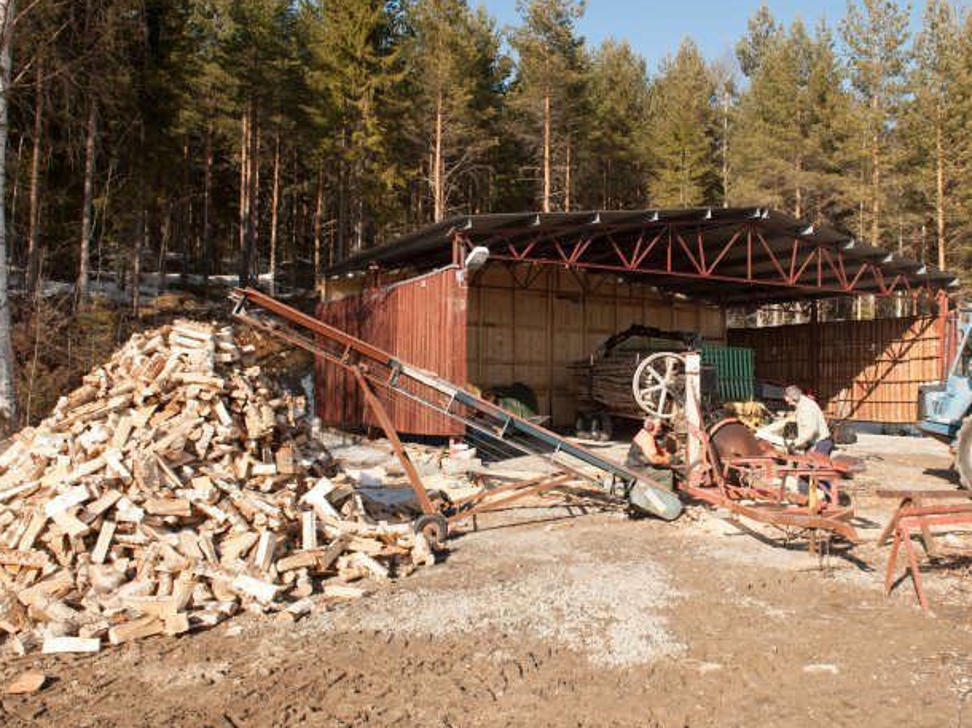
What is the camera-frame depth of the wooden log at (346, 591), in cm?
639.1
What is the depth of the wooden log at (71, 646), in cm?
516.0
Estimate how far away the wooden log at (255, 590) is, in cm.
602.3
